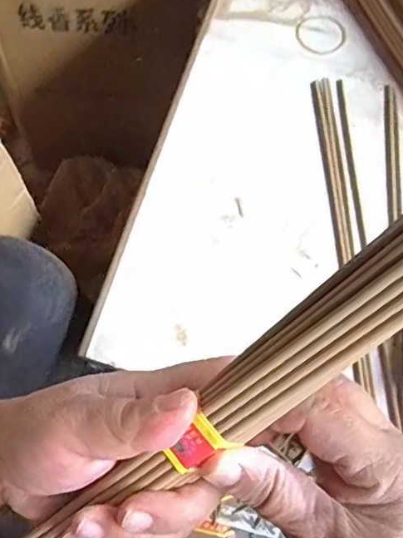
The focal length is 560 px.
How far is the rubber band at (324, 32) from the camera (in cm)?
50.7
